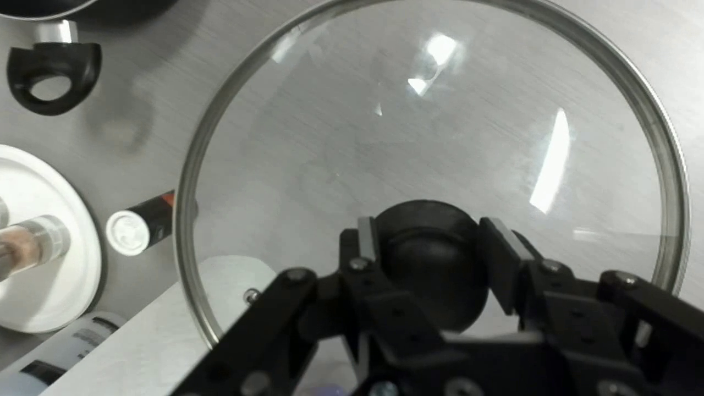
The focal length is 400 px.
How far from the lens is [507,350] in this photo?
9.4 cm

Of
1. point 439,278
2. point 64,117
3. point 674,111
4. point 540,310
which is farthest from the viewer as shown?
point 64,117

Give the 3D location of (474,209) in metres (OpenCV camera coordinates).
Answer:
(0.119, 0.009, 0.399)

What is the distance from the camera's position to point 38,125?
1.479 feet

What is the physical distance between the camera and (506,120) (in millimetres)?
375

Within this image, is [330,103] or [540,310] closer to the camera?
[540,310]

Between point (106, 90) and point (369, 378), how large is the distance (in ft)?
1.509

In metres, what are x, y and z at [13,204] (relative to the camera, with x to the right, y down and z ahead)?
(-0.400, 0.006, 0.475)

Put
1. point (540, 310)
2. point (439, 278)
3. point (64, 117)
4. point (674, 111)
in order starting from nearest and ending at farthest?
point (540, 310) → point (439, 278) → point (674, 111) → point (64, 117)

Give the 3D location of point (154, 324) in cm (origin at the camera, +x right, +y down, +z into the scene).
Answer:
(-15.4, 9.7, 31.4)

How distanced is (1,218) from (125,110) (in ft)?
0.677

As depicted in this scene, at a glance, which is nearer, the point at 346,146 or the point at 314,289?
the point at 314,289

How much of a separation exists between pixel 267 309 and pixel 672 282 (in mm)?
183

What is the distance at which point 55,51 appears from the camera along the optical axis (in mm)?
313

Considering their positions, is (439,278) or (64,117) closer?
(439,278)

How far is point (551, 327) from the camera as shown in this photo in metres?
0.094

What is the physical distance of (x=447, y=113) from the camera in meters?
0.383

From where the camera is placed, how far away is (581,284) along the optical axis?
0.404 feet

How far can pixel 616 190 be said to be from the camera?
372 mm

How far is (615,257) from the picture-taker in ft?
1.263

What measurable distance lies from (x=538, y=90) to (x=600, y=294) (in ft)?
0.955

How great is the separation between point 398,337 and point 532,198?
1.121ft

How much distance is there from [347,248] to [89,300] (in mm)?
473
